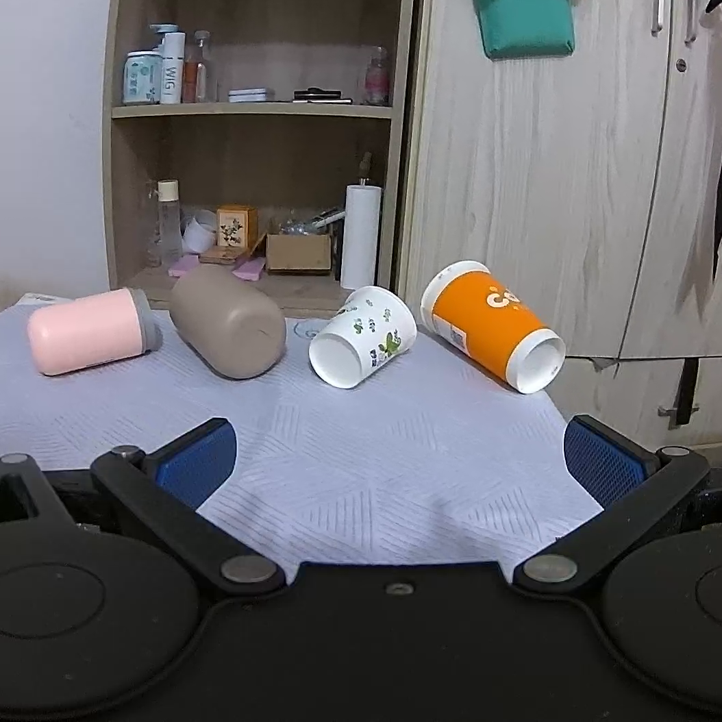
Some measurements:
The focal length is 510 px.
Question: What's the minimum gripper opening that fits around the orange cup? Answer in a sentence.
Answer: I'd estimate 7.0 cm.

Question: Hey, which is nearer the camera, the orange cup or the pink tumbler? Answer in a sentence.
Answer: The pink tumbler is closer.

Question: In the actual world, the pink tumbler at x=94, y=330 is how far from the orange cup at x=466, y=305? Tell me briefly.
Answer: Best guess: 33.6 cm.

